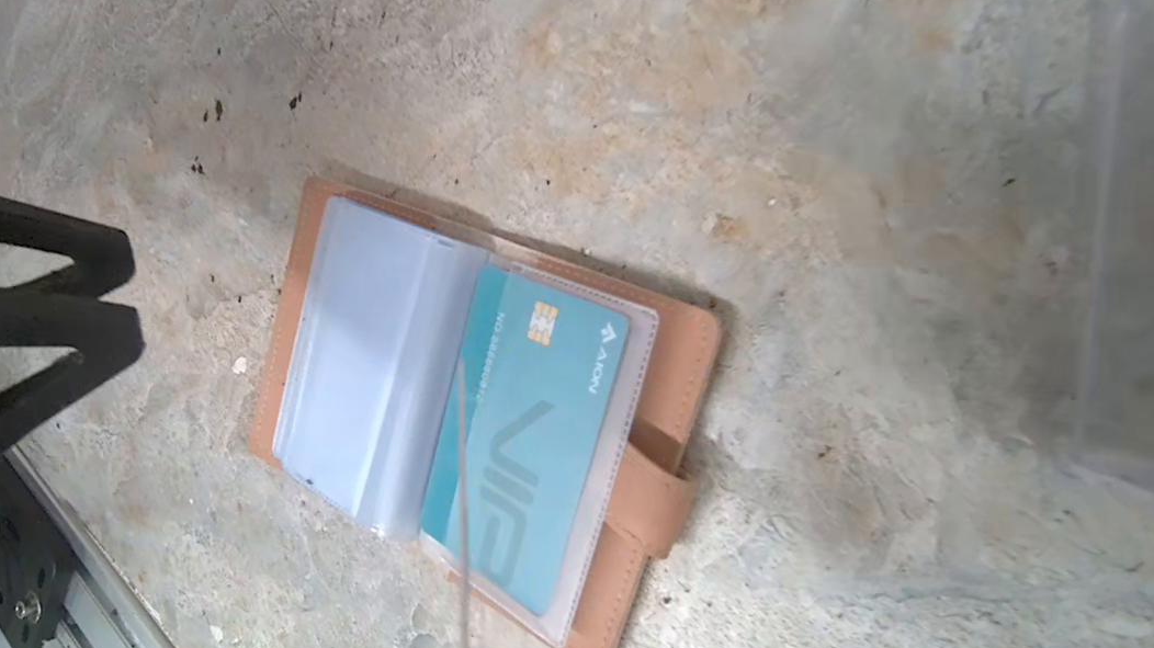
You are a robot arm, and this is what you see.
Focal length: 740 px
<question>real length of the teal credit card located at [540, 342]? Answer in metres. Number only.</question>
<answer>0.088</answer>
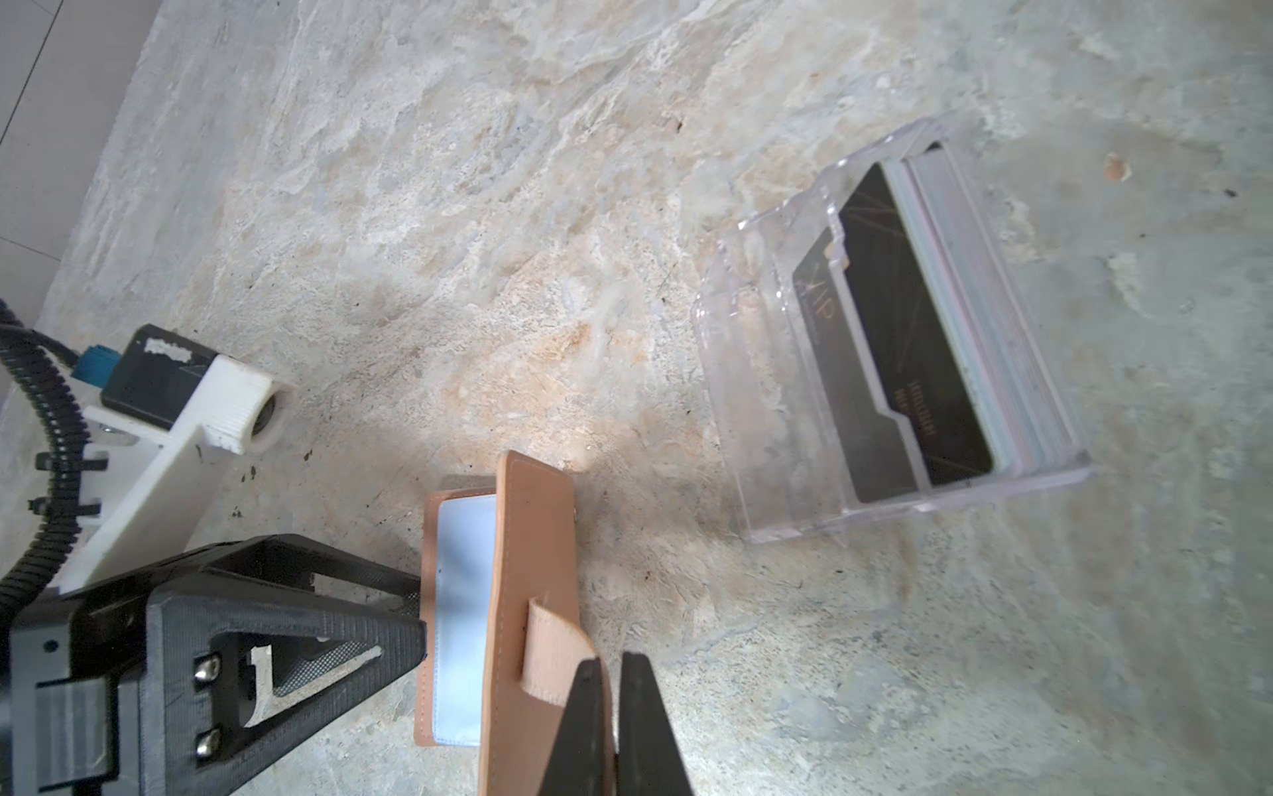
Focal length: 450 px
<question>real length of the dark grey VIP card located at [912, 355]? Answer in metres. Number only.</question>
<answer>0.083</answer>
